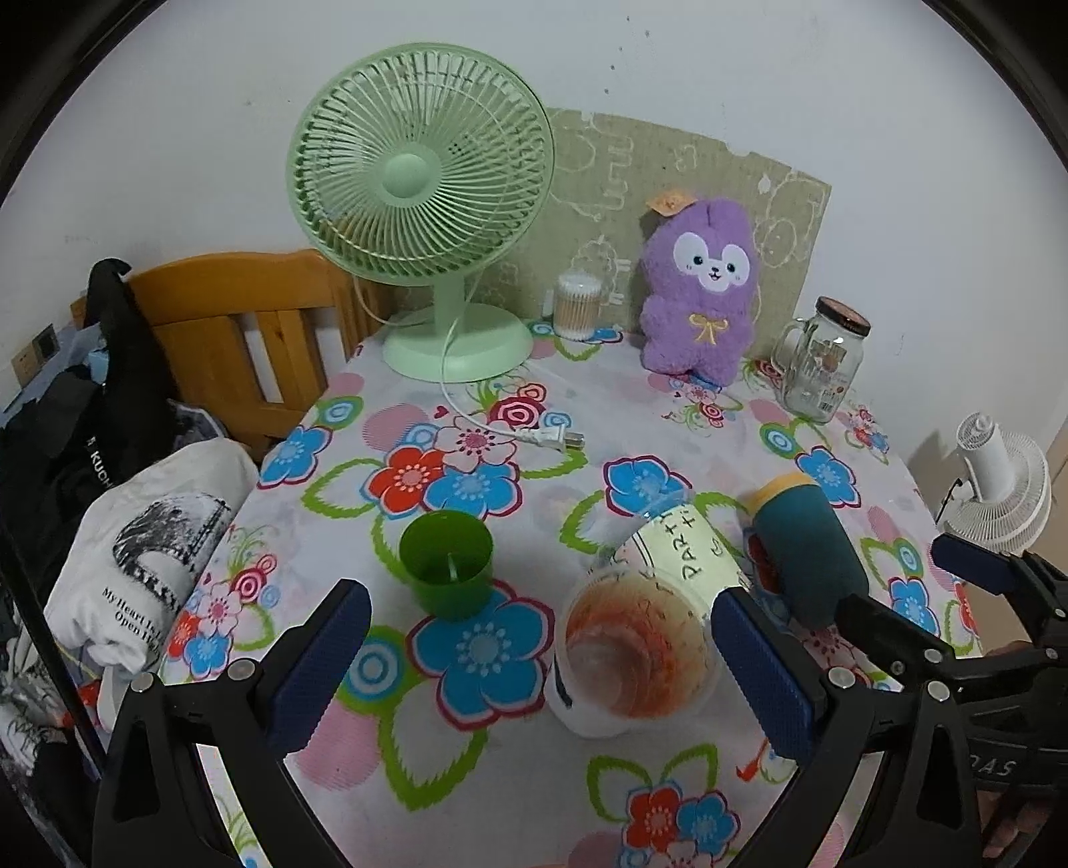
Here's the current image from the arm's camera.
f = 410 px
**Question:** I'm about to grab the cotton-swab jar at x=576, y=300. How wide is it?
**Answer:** About 56 millimetres

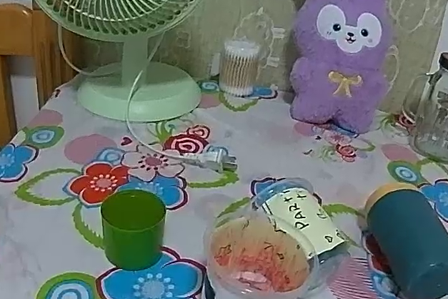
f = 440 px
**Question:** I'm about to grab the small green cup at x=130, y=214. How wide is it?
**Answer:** About 47 millimetres

